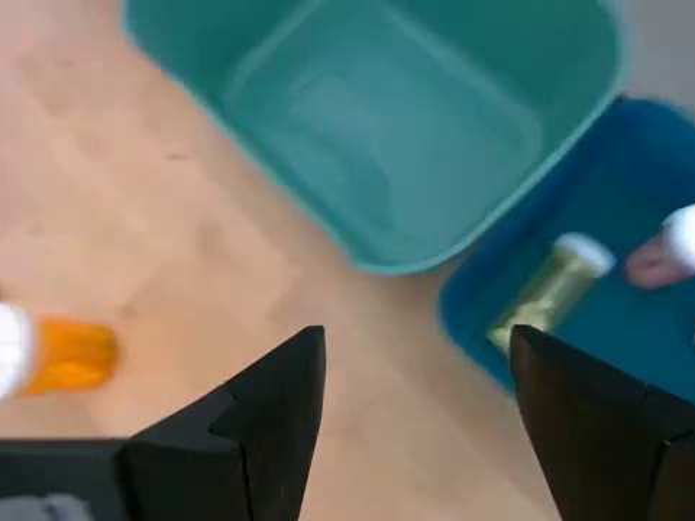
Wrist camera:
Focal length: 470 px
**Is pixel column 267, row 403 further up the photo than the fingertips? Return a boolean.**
False.

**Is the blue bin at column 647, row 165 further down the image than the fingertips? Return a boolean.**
False.

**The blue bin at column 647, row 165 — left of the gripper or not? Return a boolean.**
False

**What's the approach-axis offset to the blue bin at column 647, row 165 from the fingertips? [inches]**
About 4.6 in along the axis.

